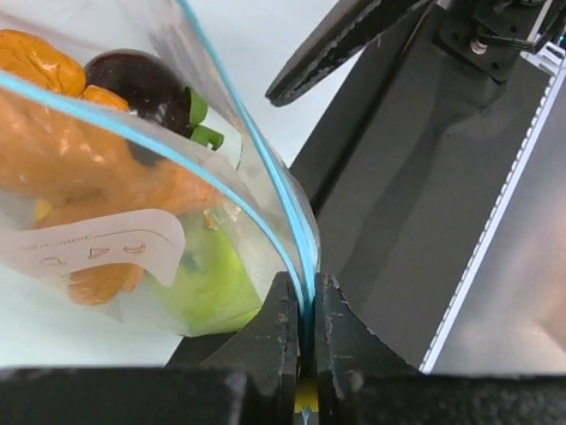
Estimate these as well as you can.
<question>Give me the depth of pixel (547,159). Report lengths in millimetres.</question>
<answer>369 mm</answer>
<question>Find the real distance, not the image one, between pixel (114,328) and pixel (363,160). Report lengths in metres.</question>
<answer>0.202 m</answer>
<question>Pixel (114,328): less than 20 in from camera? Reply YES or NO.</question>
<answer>YES</answer>
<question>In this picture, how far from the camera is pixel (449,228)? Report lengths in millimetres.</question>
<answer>341 mm</answer>
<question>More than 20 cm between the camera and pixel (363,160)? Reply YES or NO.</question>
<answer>YES</answer>
